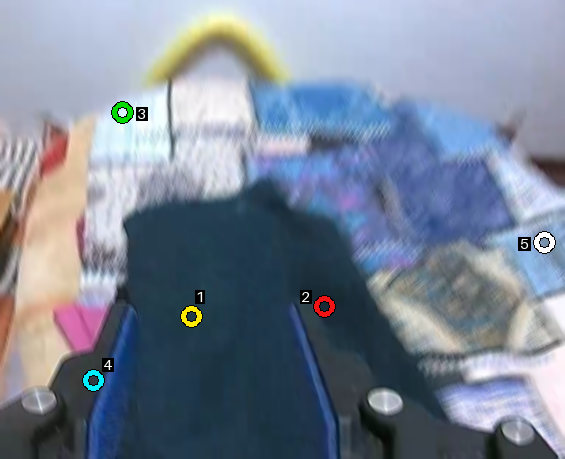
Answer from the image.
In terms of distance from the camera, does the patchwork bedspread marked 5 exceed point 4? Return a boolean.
true
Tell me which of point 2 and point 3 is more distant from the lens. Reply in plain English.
That's point 3.
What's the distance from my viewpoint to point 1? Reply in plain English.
0.349 metres, roughly.
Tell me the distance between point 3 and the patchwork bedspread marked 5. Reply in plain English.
0.707 metres
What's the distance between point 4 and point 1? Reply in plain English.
It's about 0.263 metres.
